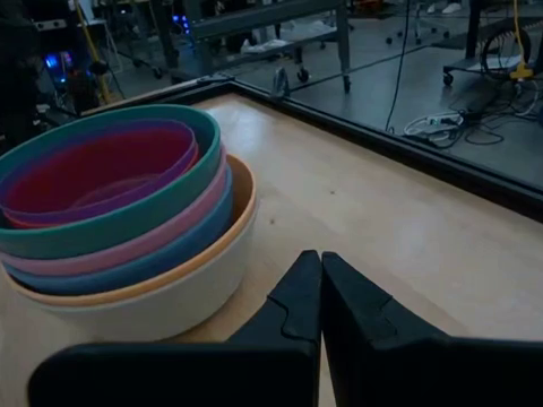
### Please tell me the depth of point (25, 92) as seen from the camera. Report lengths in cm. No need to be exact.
55 cm.

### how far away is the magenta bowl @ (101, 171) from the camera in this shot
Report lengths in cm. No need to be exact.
29 cm.

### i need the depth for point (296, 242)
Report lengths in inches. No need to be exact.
12 in.

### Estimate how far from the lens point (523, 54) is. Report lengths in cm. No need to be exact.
224 cm.

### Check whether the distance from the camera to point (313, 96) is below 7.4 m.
Yes.

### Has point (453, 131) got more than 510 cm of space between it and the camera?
No.

